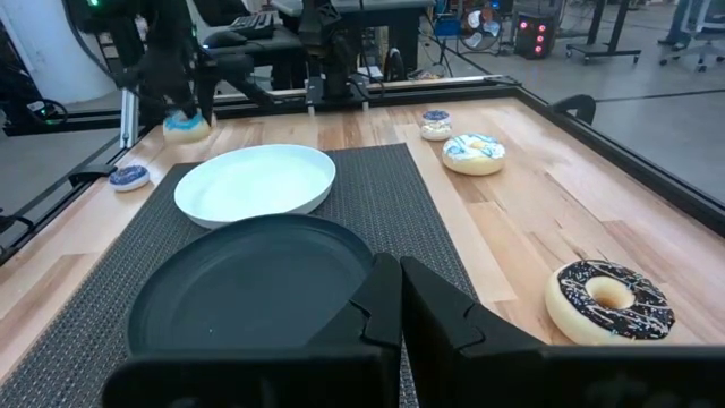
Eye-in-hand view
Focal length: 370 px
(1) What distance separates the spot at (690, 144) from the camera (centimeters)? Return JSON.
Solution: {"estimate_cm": 223.0}
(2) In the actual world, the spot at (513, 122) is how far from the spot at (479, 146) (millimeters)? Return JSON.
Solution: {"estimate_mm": 197}
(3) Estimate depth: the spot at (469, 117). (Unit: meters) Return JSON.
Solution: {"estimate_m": 0.669}
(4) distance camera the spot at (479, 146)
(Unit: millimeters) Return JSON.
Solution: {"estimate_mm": 485}
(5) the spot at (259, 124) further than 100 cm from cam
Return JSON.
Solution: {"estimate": false}
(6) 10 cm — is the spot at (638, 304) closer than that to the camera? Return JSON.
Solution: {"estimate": false}
